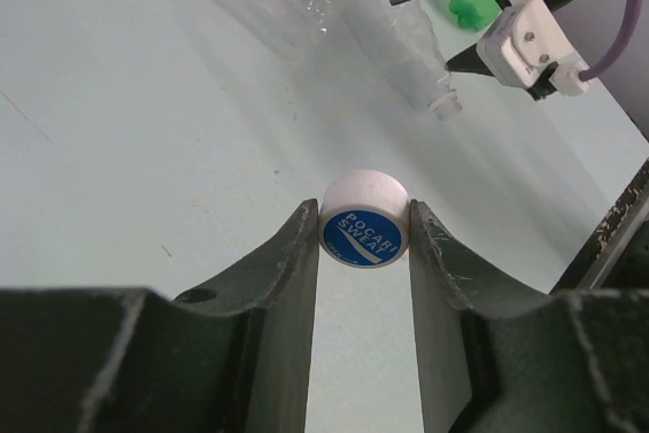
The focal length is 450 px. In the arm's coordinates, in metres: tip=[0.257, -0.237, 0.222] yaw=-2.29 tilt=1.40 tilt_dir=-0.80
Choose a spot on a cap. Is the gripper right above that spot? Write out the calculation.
Cap: pixel (363, 217)
Spot straight below the gripper: (366, 213)
Offset right in the picture ≈ -0.007 m
Offset up in the picture ≈ -0.007 m
Picture right, in the arm's axes = (cos(yaw), sin(yaw)) = (cos(-2.29), sin(-2.29)) = (-0.659, -0.752)
Picture up, in the arm's axes = (-sin(yaw), cos(yaw)) = (0.752, -0.659)
Move = offset right × picture right + offset up × picture up = -0.007 × (-0.659, -0.752) + (-0.007) × (0.752, -0.659) = (-0.001, 0.010) m
Goal = tip + move = (0.257, -0.237) + (-0.001, 0.010) = (0.256, -0.227) m
Length of the move = √((-0.001)² + 0.010²) = 0.010 m
Lined up (within 0.02 m)? 0.010 < 0.02, so yes
